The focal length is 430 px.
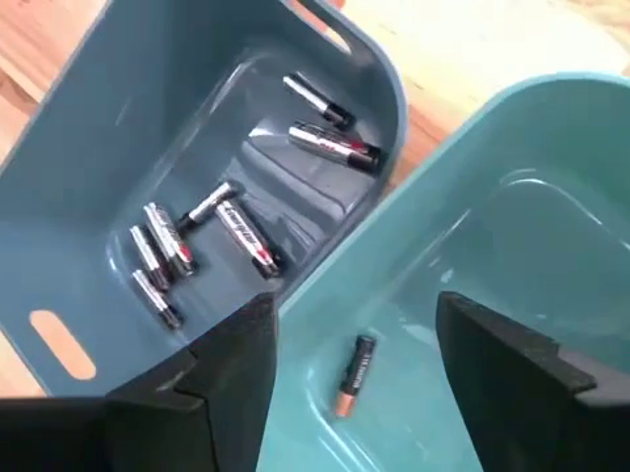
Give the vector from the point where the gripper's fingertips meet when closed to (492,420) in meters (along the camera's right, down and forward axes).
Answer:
(0.020, 0.015, -0.031)

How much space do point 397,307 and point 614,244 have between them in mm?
106

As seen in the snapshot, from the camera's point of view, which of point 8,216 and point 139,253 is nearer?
point 8,216

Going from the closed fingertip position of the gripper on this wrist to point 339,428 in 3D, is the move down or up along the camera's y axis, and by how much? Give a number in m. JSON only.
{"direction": "down", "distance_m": 0.086}

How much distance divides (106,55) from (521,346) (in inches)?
8.49

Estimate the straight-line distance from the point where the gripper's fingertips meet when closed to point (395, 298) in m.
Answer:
0.119

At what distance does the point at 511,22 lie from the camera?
0.682 feet

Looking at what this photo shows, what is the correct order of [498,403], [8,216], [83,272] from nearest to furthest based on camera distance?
[498,403] < [8,216] < [83,272]

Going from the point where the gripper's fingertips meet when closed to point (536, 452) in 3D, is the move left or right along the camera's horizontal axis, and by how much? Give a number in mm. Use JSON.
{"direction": "right", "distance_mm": 22}

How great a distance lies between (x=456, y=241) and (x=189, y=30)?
17.4cm

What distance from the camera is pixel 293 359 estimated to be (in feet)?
0.739

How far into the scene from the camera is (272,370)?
95mm

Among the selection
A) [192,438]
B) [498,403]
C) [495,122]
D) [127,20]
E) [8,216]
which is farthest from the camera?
[8,216]

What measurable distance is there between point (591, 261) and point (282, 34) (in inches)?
7.58

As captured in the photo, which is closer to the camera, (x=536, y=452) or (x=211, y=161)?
(x=536, y=452)

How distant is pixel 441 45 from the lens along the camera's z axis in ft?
0.717

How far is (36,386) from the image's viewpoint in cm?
30.4

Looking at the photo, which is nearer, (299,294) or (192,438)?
(192,438)

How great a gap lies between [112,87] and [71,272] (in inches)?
4.60

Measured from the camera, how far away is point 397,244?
0.198 metres

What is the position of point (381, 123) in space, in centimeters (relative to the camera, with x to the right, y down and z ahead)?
(3.4, -5.8, 22.0)

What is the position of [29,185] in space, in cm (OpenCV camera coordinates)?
(-15.0, -2.7, 22.5)

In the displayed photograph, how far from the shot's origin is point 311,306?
180 mm

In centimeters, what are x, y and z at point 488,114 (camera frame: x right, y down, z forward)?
(5.6, -3.9, 13.5)

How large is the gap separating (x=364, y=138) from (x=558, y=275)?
0.118 metres

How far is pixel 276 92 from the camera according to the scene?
24.4 centimetres

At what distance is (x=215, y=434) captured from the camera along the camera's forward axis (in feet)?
0.202
